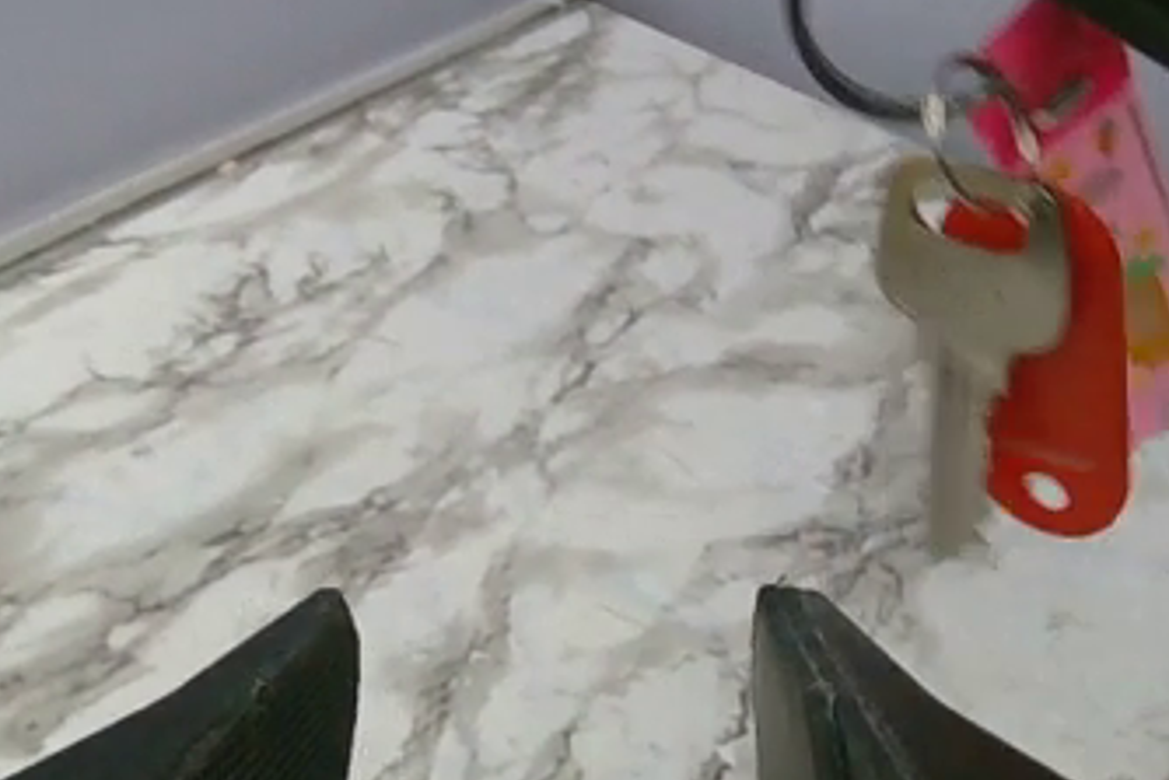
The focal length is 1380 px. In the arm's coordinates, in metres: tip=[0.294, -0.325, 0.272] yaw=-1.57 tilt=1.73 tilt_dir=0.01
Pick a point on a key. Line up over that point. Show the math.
Key: pixel (985, 309)
Going straight down, the gripper lands: below the image
Gap right in the image ≈ 0.046 m
Gap up in the image ≈ 0.023 m
Image right, in the arm's axes = (cos(yaw), sin(yaw)) = (cos(-1.57), sin(-1.57)) = (0.001, -1.000)
Image up, in the arm's axes = (-sin(yaw), cos(yaw)) = (1.000, 0.001)
Move = gap right * image right + gap up * image up = 0.046 * (0.001, -1.000) + 0.023 * (1.000, 0.001) = (0.023, -0.046) m
Target = tip + move = (0.294, -0.325) + (0.023, -0.046) = (0.317, -0.371) m
Distance to move = sqrt(0.023^2 + (-0.046)^2) = 0.051 m
Already lined up (within 0.02 m)? 0.051 >= 0.02, so no
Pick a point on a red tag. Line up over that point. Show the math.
Red tag: pixel (1065, 410)
Going straight down, the gripper lands: below the image
Gap right in the image ≈ 0.057 m
Gap up in the image ≈ 0.018 m
Image right, in the arm's axes = (cos(yaw), sin(yaw)) = (cos(-1.57), sin(-1.57)) = (0.001, -1.000)
Image up, in the arm's axes = (-sin(yaw), cos(yaw)) = (1.000, 0.001)
Move = gap right * image right + gap up * image up = 0.057 * (0.001, -1.000) + 0.018 * (1.000, 0.001) = (0.018, -0.057) m
Target = tip + move = (0.294, -0.325) + (0.018, -0.057) = (0.312, -0.382) m
Distance to move = sqrt(0.018^2 + (-0.057)^2) = 0.060 m
Already lined up (within 0.02 m)? 0.060 >= 0.02, so no
